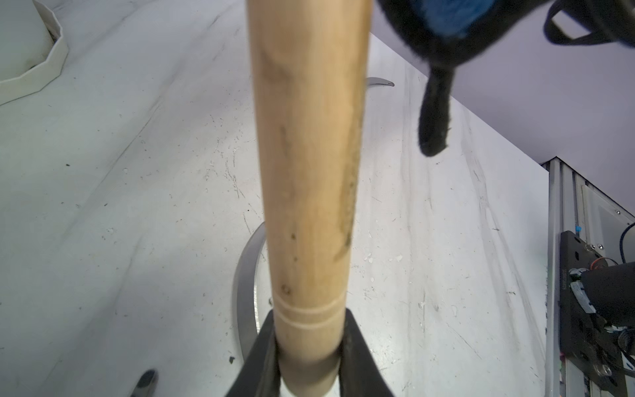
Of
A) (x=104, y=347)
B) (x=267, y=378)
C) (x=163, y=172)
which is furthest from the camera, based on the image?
(x=163, y=172)

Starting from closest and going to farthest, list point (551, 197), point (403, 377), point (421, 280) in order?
1. point (403, 377)
2. point (421, 280)
3. point (551, 197)

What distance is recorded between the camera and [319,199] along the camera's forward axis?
47mm

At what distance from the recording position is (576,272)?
30.2 cm

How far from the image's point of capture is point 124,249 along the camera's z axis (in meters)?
0.174

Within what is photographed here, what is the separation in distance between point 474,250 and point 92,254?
1.283ft

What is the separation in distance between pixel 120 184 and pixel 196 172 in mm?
61

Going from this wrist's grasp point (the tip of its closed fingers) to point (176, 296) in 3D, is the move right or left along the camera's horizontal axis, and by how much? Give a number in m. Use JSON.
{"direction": "left", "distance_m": 0.104}

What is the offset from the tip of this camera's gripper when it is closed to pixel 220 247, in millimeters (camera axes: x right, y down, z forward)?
(-81, -7, 101)

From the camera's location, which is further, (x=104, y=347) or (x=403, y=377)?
(x=403, y=377)

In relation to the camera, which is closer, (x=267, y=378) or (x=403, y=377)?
(x=267, y=378)

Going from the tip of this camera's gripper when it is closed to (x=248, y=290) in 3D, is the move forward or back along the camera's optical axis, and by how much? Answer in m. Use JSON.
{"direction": "forward", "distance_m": 0.091}

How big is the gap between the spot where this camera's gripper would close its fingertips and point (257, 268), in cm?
11.3

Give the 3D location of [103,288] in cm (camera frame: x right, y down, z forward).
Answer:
(-14.9, 6.3, 16.0)

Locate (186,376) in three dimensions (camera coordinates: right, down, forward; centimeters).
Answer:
(-8.6, 11.5, 15.1)

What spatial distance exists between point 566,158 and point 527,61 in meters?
0.220

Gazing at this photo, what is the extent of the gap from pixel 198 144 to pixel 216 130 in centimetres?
2.7

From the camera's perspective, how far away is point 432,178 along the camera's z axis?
0.327 meters

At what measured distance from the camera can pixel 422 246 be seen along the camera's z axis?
262 mm

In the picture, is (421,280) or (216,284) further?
(421,280)

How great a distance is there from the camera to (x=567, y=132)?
0.454 meters

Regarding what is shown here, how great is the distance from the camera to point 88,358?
0.142 m

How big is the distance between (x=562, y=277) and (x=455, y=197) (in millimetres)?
175

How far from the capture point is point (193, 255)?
0.187 m

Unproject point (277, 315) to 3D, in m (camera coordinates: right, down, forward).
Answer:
(-0.010, 0.033, 0.066)

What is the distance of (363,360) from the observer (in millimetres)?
67

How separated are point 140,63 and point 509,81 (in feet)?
2.113
